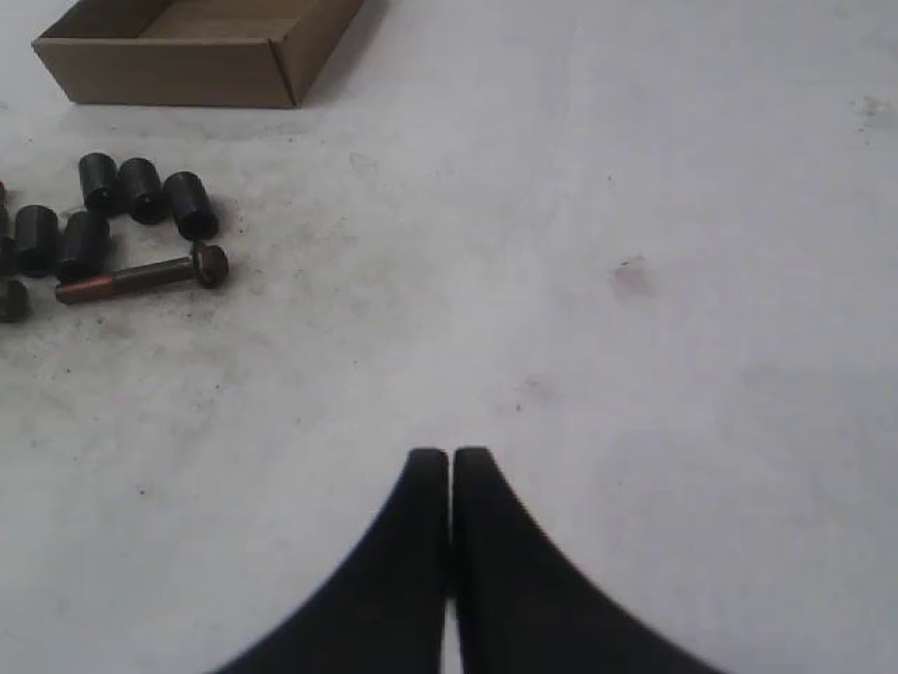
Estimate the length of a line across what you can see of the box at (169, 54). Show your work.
Physical size ≈ 16.5 cm
Edge pixels: (38, 54), (329, 54)
Apparent size = 329 − 38 = 291 px
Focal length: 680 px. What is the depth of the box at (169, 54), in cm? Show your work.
Distance = focal length × physical size ÷ apparent size = 680 × 16.5 ÷ 291 = 38.6 cm
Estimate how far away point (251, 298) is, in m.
0.286
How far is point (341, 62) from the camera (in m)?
0.405
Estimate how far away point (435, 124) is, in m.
0.354
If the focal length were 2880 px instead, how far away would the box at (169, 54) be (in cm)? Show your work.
Distance = focal length × physical size ÷ apparent size = 2880 × 16.5 ÷ 291 = 163.3 cm
